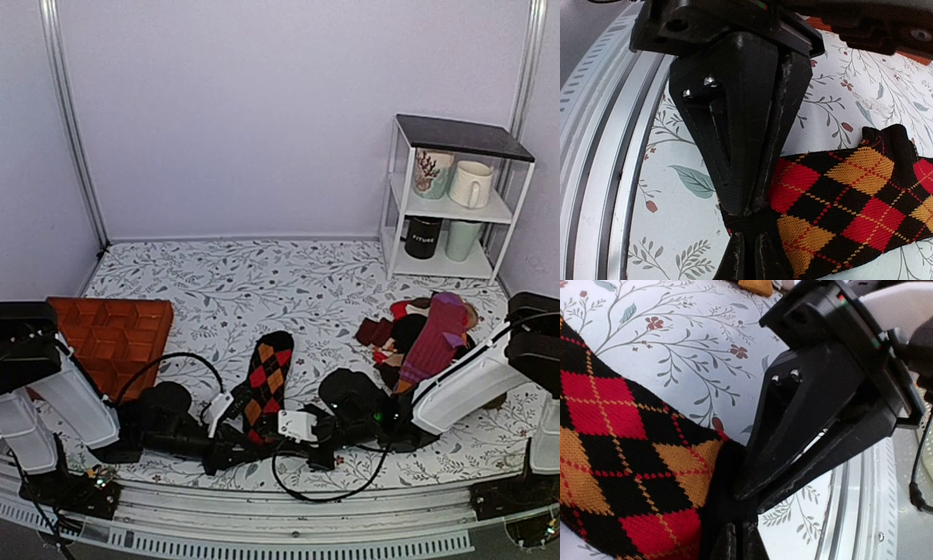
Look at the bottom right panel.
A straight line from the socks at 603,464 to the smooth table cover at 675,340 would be 104 millimetres long.
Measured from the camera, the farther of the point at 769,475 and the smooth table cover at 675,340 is the smooth table cover at 675,340.
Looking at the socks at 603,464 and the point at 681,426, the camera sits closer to the socks at 603,464.
